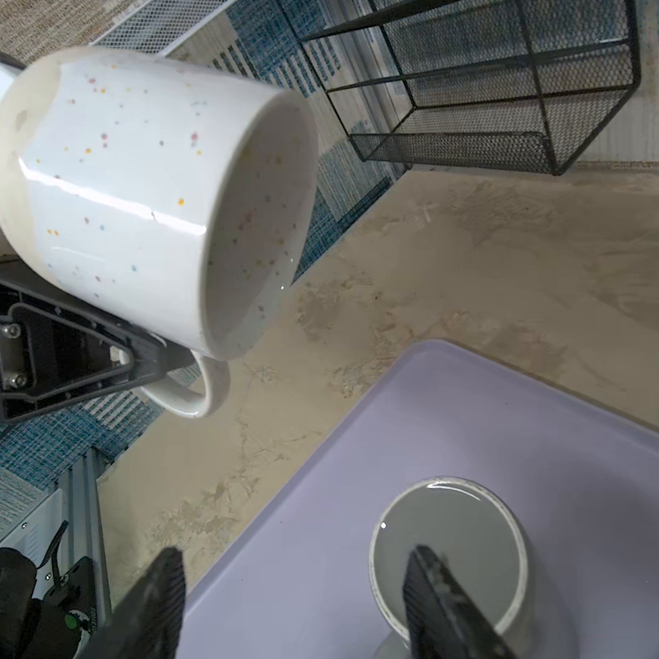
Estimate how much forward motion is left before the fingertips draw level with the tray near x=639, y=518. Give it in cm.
About 11.7 cm, forward only.

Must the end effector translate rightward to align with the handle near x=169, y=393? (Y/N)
N

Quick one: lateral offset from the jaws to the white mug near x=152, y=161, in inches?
I'd say 1.4 in to the left.

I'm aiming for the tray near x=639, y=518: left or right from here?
Right!

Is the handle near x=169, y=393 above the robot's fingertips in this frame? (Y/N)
Y.

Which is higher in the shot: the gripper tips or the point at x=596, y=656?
In the shot, the gripper tips appear higher than the point at x=596, y=656.

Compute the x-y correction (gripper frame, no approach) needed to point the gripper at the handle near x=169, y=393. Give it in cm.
It's 5.6 cm to the left and 2.1 cm down.

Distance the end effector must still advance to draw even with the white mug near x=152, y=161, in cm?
Roughly 5.8 cm.

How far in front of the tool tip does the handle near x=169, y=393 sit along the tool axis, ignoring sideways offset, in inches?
4.0 in ahead.

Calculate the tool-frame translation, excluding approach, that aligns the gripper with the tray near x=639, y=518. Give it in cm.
The sideways and vertical offset from the gripper's axis to the tray near x=639, y=518 is 21.5 cm to the right and 12.1 cm down.

